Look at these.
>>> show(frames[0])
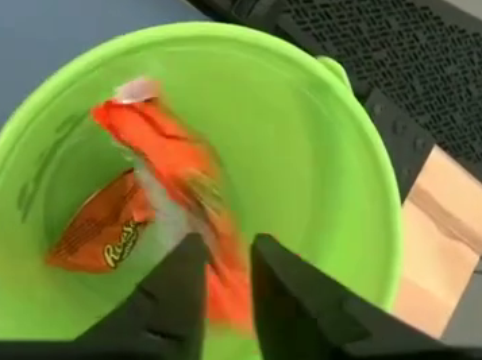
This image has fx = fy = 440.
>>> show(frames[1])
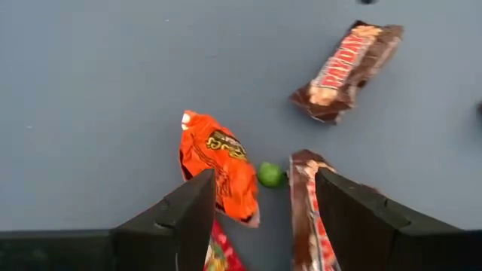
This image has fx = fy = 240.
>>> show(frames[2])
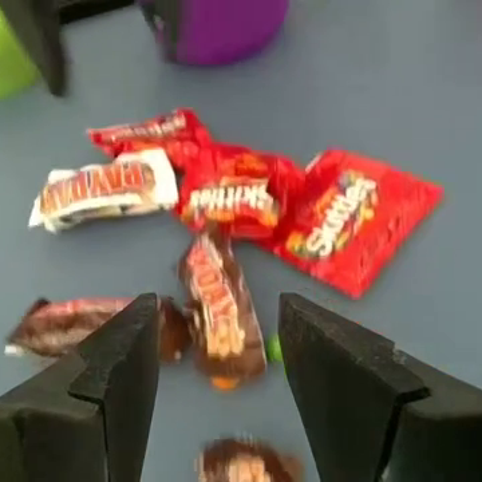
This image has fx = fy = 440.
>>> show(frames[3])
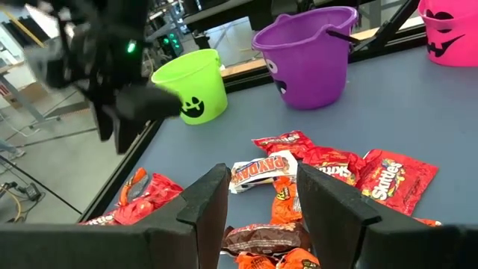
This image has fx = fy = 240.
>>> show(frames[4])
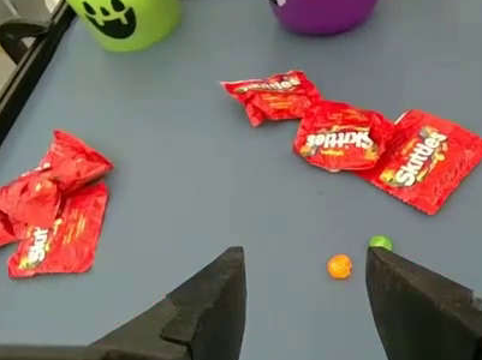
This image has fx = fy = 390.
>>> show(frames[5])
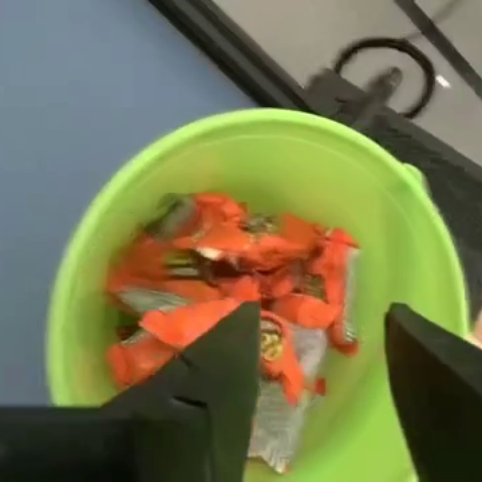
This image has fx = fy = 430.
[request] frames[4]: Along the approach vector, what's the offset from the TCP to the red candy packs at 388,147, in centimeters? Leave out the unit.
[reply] 20.6
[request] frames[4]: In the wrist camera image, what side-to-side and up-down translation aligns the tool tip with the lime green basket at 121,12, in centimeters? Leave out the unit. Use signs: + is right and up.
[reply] (-17.7, 10.9)
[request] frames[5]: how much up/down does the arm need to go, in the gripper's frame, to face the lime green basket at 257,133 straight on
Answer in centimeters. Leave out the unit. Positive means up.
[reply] 3.8
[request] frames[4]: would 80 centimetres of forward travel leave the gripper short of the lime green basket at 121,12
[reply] No
